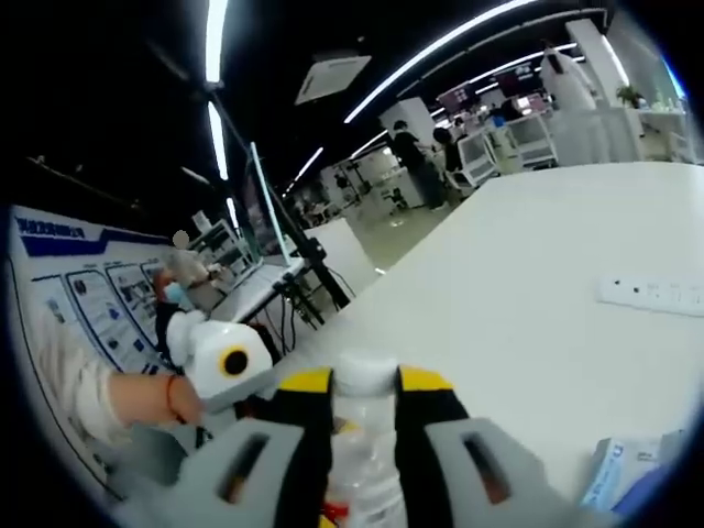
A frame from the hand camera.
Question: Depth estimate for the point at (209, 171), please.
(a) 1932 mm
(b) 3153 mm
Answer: b

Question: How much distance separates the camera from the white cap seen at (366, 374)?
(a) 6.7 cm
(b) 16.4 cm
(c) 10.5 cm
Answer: c

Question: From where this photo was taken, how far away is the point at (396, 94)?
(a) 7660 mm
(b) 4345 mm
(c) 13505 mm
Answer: b

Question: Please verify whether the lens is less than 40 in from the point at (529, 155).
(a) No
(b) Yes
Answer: a

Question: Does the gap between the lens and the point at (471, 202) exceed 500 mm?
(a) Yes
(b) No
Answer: a

